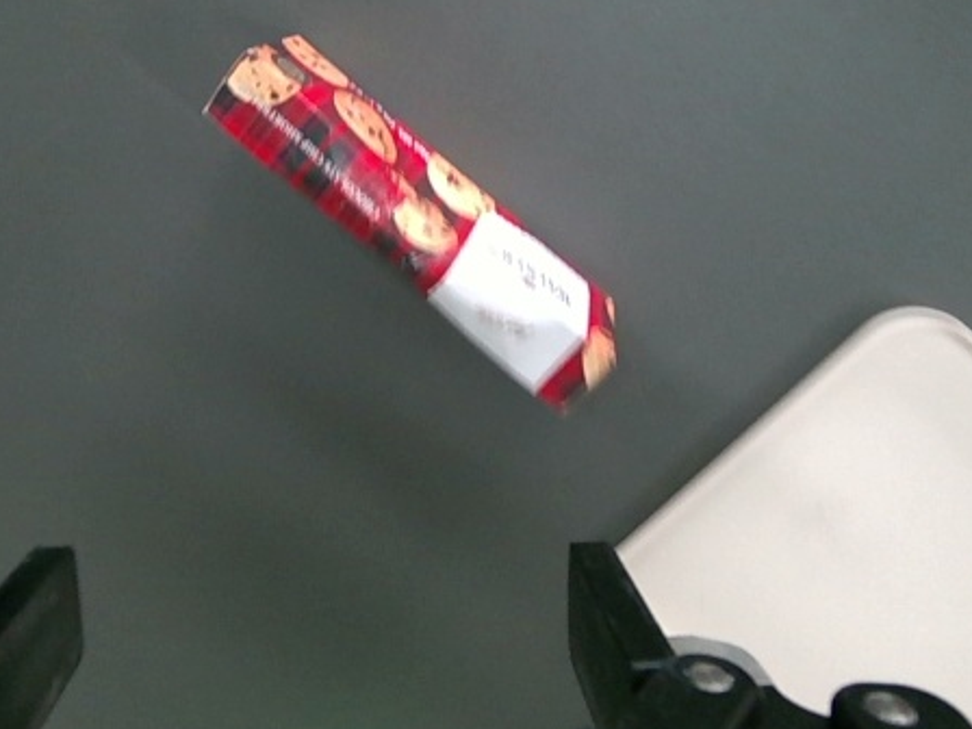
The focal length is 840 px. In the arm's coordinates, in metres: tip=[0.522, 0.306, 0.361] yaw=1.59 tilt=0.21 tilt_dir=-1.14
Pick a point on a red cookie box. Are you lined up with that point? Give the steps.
Red cookie box: pixel (413, 215)
Going straight down, the gripper lands at: (456, 249)
Error right in the image ≈ -0.022 m
Error up in the image ≈ 0.016 m
Image right, in the arm's axes = (cos(yaw), sin(yaw)) = (cos(1.59), sin(1.59)) = (-0.019, 1.000)
Image up, in the arm's axes = (-sin(yaw), cos(yaw)) = (-1.000, -0.019)
Move = error right × image right + error up × image up = -0.022 × (-0.019, 1.000) + 0.016 × (-1.000, -0.019) = (-0.016, -0.022) m
New position = tip + move = (0.522, 0.306) + (-0.016, -0.022) = (0.506, 0.284) m
Distance to move = √((-0.016)² + (-0.022)²) = 0.027 m
Lined up (within 0.02 m)? 0.027 ≥ 0.02, so no
